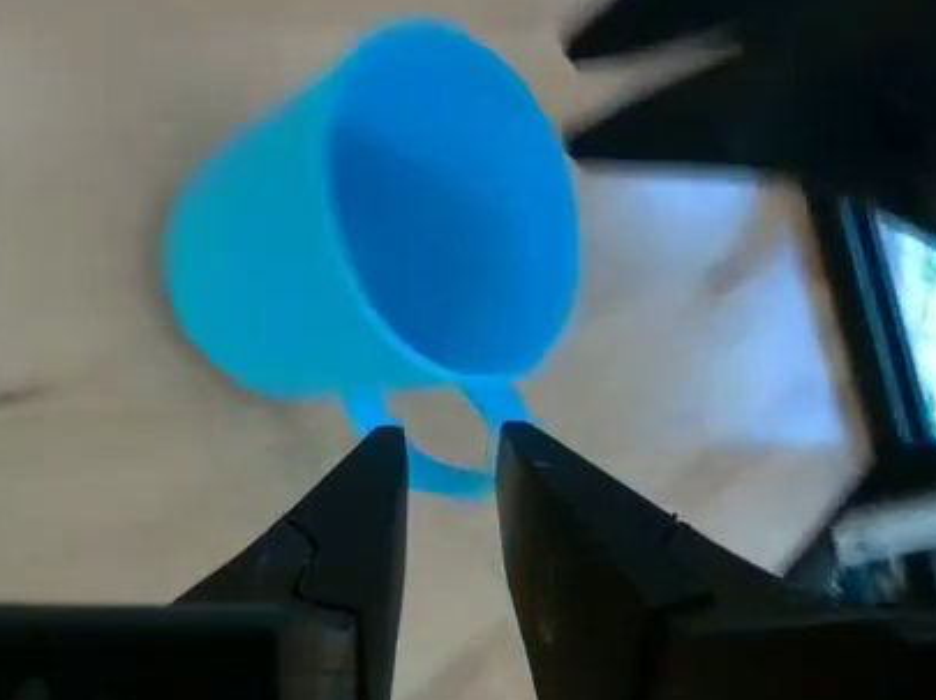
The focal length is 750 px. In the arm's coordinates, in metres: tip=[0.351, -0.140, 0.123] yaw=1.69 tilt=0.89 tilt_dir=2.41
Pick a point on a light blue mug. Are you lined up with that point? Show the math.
Light blue mug: pixel (442, 301)
Spot straight below the gripper: (84, 459)
Offset right in the image ≈ 0.078 m
Offset up in the image ≈ 0.045 m
Image right, in the arm's axes = (cos(yaw), sin(yaw)) = (cos(1.69), sin(1.69)) = (-0.119, 0.993)
Image up, in the arm's axes = (-sin(yaw), cos(yaw)) = (-0.993, -0.119)
Move = offset right × image right + offset up × image up = 0.078 × (-0.119, 0.993) + 0.045 × (-0.993, -0.119) = (-0.054, 0.072) m
New position = tip + move = (0.351, -0.140) + (-0.054, 0.072) = (0.297, -0.068) m
Distance to move = √((-0.054)² + 0.072²) = 0.090 m
Lined up (within 0.02 m)? 0.090 ≥ 0.02, so no
